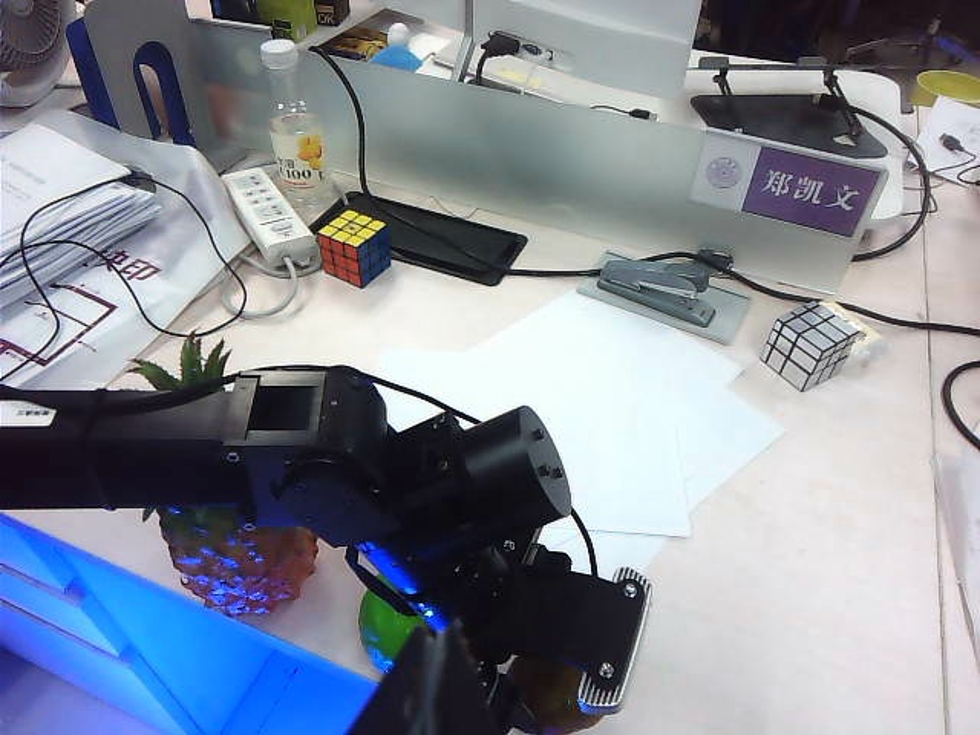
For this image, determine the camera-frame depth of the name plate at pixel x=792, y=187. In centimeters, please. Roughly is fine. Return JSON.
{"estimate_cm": 75}
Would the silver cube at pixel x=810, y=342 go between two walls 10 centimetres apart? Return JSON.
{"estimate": true}
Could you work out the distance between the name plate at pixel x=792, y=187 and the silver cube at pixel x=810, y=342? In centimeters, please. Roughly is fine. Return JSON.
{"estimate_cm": 18}
